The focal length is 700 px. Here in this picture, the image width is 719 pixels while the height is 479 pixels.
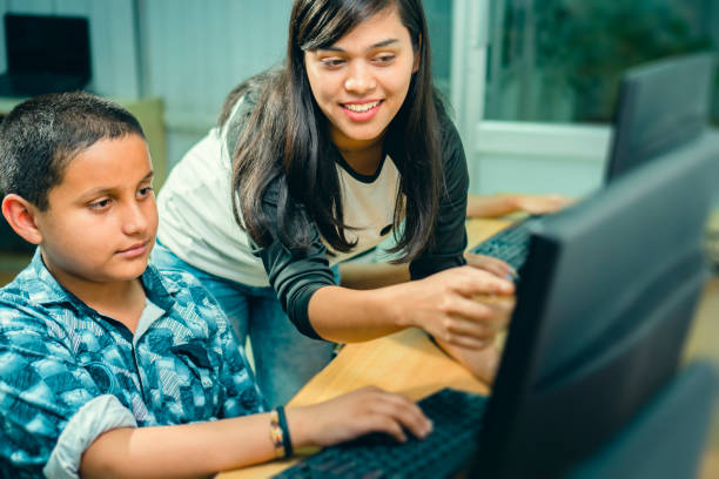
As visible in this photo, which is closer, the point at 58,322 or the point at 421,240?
the point at 58,322

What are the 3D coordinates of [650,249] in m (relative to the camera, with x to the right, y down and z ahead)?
(0.17, 0.01, 0.42)

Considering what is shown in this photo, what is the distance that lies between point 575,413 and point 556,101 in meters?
2.39

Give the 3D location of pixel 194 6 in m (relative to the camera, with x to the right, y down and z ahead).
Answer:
(-0.66, -0.94, 2.83)

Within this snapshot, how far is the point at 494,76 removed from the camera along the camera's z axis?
2604 millimetres

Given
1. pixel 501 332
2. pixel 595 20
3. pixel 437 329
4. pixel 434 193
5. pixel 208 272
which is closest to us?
pixel 501 332

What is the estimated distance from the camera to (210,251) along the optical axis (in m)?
1.29

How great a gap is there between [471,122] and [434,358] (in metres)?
1.76

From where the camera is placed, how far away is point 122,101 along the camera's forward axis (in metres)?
2.78

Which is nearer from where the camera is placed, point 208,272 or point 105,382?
point 105,382

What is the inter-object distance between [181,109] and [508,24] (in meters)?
1.36

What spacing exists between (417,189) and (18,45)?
2.46 metres

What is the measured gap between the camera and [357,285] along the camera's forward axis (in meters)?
1.37

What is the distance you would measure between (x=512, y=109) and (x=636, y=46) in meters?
0.48

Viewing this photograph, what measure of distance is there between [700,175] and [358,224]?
0.74 meters

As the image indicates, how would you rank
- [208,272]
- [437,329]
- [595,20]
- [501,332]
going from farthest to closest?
[595,20] → [208,272] → [437,329] → [501,332]

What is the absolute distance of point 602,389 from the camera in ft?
1.43

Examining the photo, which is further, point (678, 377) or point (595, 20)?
point (595, 20)

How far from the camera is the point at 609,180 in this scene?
45cm

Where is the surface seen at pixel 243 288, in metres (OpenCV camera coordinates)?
(-0.22, 0.09, 1.34)

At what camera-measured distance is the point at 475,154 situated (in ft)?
8.73

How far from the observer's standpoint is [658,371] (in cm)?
50

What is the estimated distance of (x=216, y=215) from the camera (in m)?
1.27
